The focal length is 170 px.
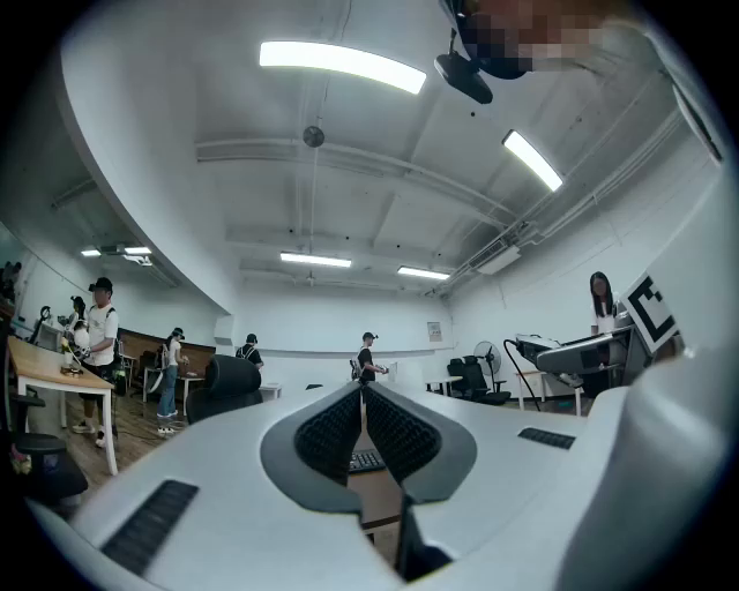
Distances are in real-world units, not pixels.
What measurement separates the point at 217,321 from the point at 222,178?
2920mm

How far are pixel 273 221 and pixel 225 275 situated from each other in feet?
4.894

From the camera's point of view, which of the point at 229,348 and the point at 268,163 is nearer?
the point at 268,163

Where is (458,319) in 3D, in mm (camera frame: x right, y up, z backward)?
(2795, -731, -4946)

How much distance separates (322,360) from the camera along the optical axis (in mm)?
3884

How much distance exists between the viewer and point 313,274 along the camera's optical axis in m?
4.102

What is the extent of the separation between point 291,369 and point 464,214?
492.2cm

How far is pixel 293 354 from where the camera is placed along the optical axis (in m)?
3.749

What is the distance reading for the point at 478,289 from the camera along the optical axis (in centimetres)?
432.5

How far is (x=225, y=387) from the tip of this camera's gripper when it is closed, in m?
0.769

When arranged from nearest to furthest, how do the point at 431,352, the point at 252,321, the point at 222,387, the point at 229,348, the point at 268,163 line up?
1. the point at 222,387
2. the point at 268,163
3. the point at 229,348
4. the point at 252,321
5. the point at 431,352

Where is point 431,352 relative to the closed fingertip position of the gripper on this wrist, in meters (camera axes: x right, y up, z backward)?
(1.829, -1.605, -4.616)

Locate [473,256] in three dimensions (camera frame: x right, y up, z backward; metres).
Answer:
(2.264, 0.822, -3.329)

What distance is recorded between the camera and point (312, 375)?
12.131ft

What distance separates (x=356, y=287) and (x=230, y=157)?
383.6 cm

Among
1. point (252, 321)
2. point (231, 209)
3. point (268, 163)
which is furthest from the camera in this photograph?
point (252, 321)

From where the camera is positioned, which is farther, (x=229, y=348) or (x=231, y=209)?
(x=229, y=348)

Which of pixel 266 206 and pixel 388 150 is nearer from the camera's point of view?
pixel 388 150

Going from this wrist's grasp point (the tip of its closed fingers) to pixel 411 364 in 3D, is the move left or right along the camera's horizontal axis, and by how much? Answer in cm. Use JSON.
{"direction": "right", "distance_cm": 20.9}

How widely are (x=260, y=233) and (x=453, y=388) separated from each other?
591.0 cm

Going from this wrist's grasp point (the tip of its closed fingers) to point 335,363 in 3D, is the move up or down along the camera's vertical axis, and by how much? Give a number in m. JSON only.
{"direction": "down", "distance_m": 1.560}

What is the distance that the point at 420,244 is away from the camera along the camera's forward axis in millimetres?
3714

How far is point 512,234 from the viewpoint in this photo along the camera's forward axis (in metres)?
2.875

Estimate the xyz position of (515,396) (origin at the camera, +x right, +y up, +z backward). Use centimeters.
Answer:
(322.7, -221.3, -279.6)

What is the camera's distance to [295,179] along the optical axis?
7.197 ft

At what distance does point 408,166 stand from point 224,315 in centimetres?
454.8

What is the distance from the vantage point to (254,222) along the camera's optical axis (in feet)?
9.092
